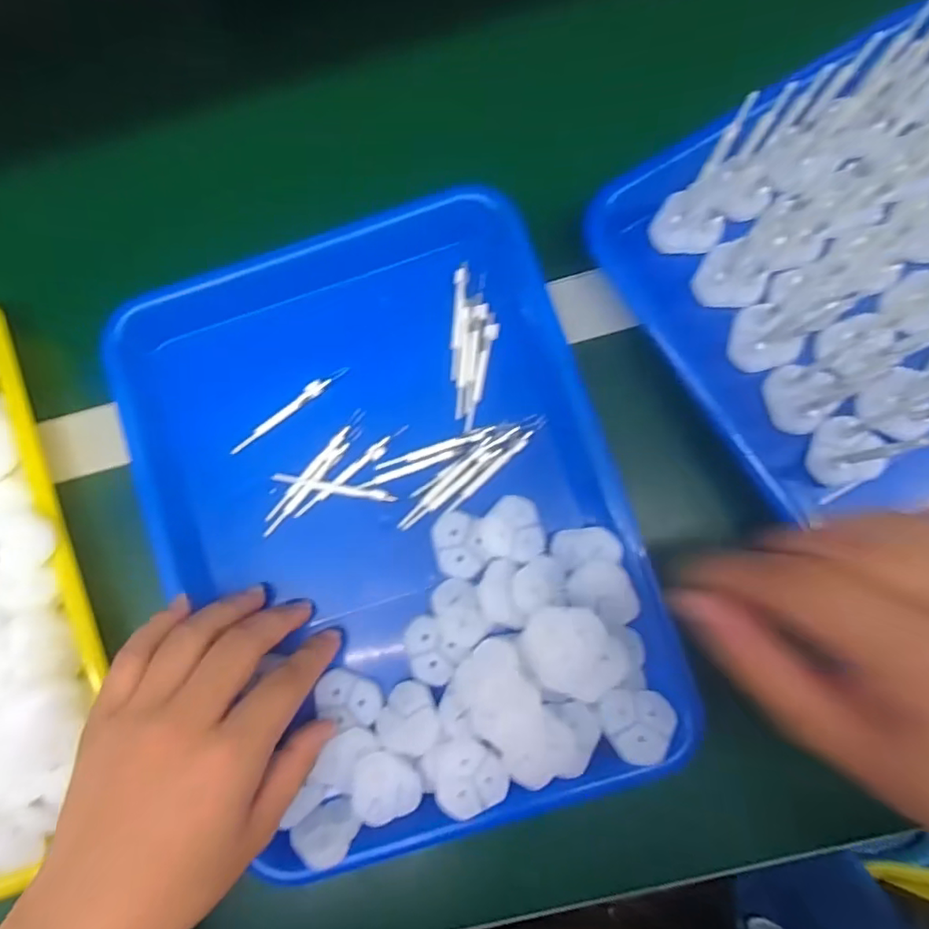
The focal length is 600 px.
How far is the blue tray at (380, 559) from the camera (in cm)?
33.4
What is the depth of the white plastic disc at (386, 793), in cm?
31.3
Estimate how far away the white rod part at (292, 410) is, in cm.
35.2
